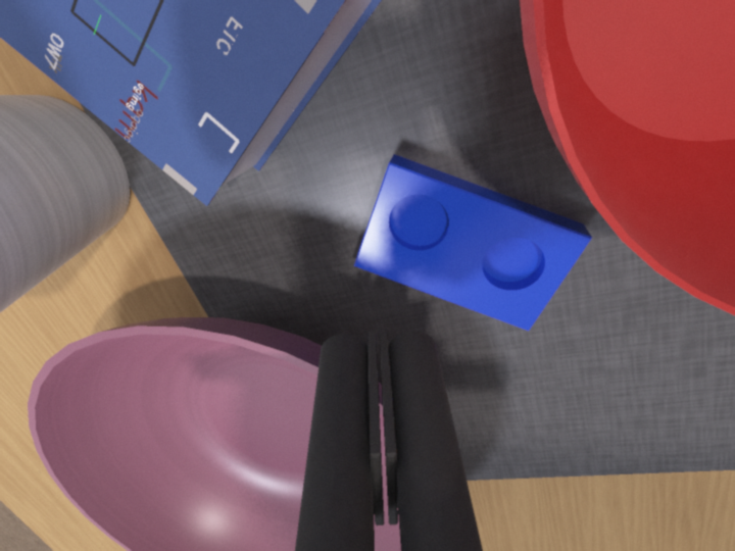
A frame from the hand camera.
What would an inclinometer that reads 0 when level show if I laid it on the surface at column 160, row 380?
33°.

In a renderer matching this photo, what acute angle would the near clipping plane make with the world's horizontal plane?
32°.

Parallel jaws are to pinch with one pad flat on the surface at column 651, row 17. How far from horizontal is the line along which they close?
90°.

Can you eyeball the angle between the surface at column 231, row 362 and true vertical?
84°.

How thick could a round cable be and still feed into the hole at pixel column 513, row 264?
2 centimeters.

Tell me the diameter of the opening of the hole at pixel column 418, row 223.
2 centimeters.

